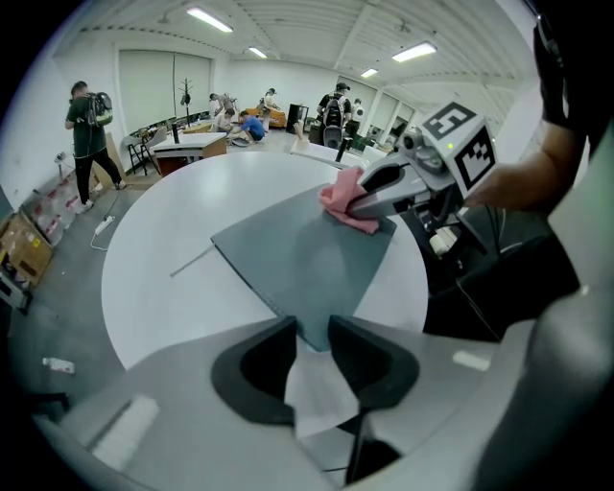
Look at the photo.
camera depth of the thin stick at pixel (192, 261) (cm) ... 12.0
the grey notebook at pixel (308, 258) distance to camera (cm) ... 14.9
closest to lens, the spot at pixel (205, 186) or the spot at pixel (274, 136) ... spot at pixel (205, 186)
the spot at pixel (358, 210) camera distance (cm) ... 18.0
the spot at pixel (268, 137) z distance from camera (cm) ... 363.8
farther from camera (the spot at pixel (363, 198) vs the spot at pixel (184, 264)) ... spot at pixel (363, 198)
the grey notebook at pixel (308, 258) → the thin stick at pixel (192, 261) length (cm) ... 11.9
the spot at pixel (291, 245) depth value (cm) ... 15.4
